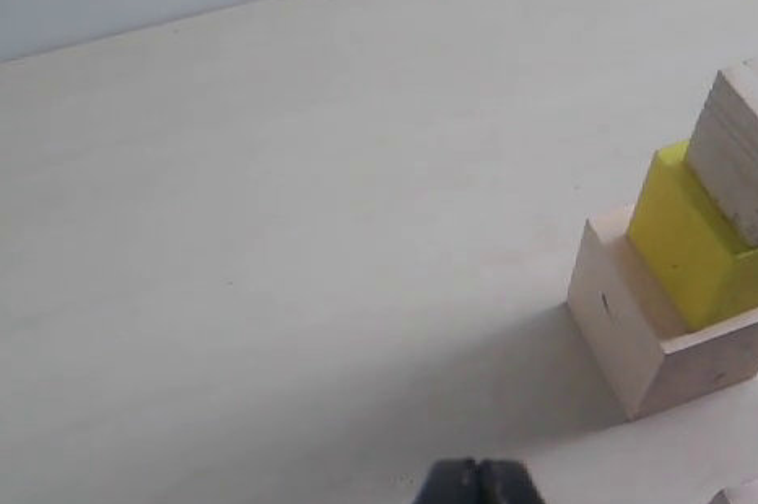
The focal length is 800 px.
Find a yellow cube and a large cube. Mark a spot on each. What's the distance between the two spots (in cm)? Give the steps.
Yellow cube: at (713, 273), depth ≈ 32.6 cm
Large cube: at (659, 366), depth ≈ 36.5 cm
Difference in the image plane ≈ 4.3 cm
Depth difference = 36.5 - 32.6 = 3.9 cm
Distance = √(difference in the image plane² + depth difference²) = √(4.3² + 3.9²) = 5.8 cm
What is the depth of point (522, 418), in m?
0.42
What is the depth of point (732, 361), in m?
0.40
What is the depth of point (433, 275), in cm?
46.4
